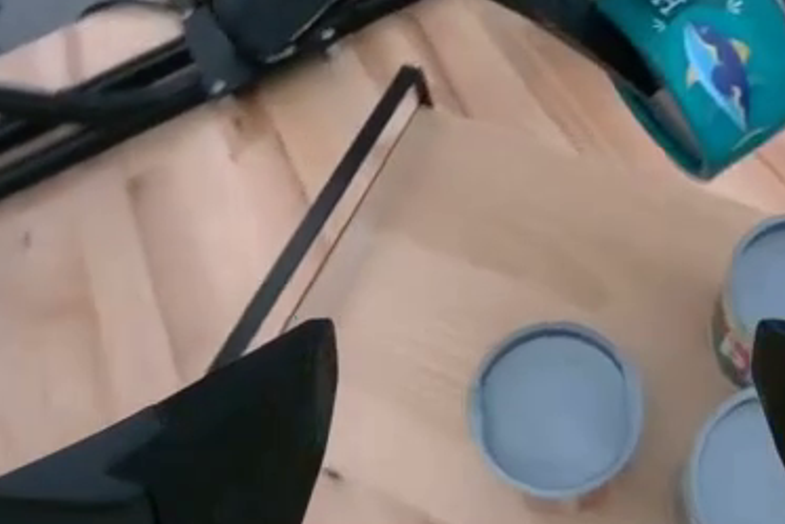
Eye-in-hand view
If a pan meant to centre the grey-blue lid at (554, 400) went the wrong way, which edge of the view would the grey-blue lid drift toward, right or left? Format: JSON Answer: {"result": "right"}
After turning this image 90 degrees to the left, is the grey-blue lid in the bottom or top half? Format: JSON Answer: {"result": "top"}
